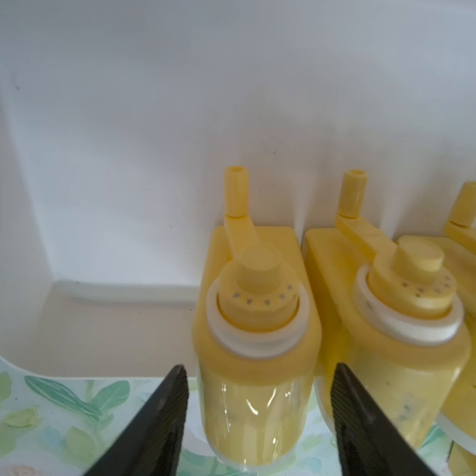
The distance separating the yellow bottle-shaped pencil sharpener at (256, 329) from the fingertips is 2.7 cm.
